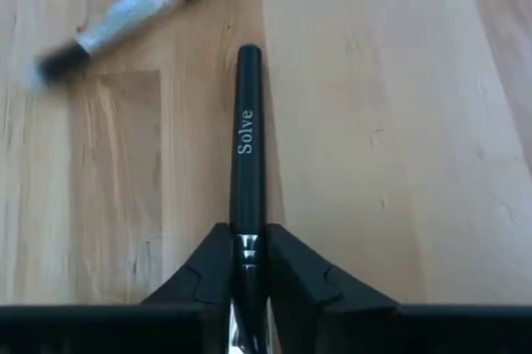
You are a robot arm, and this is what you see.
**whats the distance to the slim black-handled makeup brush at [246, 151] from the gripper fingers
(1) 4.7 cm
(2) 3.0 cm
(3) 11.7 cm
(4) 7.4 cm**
(2)

